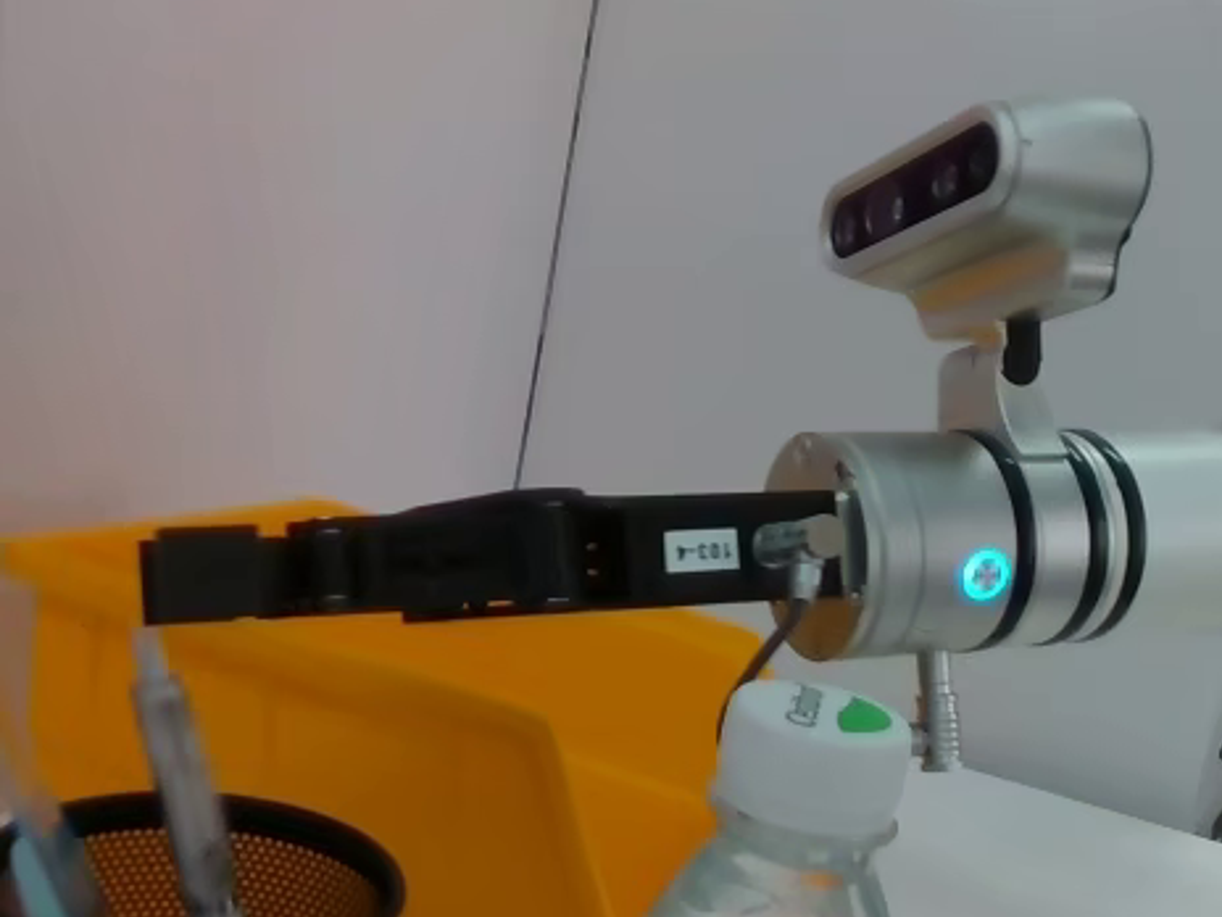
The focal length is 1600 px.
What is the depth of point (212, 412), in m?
0.62
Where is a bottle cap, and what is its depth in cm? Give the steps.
Position in the image: (817, 757)
Opposite edges: (723, 741), (904, 777)
Apparent span = √((904 − 723)² + (777 − 741)²) = 185 px
Real span ≈ 3.0 cm
Depth = focal length × real span ÷ apparent span = 1600 × 3.0 ÷ 185 = 25.9 cm
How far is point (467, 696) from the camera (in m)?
0.42
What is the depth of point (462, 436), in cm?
83.2
